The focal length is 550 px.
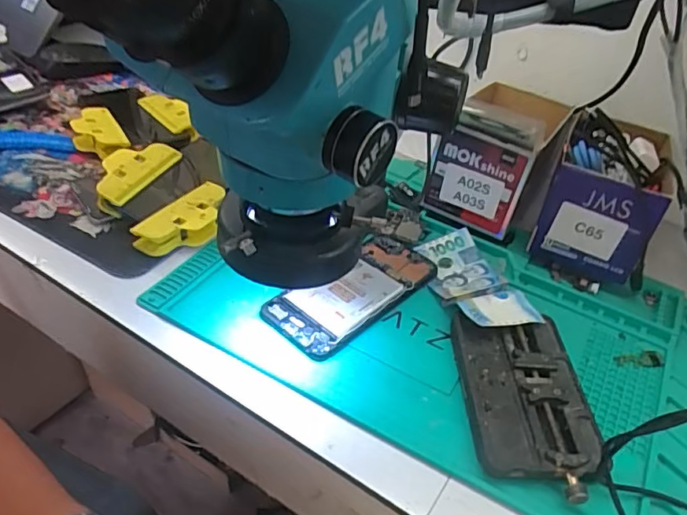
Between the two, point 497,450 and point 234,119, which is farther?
point 497,450

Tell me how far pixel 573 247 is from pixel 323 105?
0.369 meters

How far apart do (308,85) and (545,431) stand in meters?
0.304

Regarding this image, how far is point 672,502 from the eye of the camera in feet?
1.166

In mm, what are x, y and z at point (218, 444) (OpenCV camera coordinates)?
(-106, 158, 460)

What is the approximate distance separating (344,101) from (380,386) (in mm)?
241

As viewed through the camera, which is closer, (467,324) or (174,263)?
(467,324)

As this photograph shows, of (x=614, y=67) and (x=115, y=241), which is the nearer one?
(x=115, y=241)

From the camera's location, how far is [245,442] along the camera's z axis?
0.425 meters

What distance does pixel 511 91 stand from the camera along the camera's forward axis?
2.136ft

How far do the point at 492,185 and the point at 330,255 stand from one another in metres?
0.253

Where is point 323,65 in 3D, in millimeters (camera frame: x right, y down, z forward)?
(-7, -71, 213)

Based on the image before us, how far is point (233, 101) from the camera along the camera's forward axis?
0.220m

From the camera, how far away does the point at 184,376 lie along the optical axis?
1.376 feet

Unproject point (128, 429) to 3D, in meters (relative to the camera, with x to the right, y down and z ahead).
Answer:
(-0.476, 0.383, 1.213)

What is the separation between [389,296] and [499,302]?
3.71 inches

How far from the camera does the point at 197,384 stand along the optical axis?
41.7cm

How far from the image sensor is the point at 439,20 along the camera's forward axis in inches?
13.40

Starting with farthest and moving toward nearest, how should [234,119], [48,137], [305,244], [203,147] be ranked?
[203,147]
[48,137]
[305,244]
[234,119]

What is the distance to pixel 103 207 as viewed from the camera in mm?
518

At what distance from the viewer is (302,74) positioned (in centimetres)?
21.3

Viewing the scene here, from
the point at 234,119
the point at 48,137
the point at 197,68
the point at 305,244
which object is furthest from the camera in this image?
the point at 48,137

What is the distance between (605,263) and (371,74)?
0.363 meters
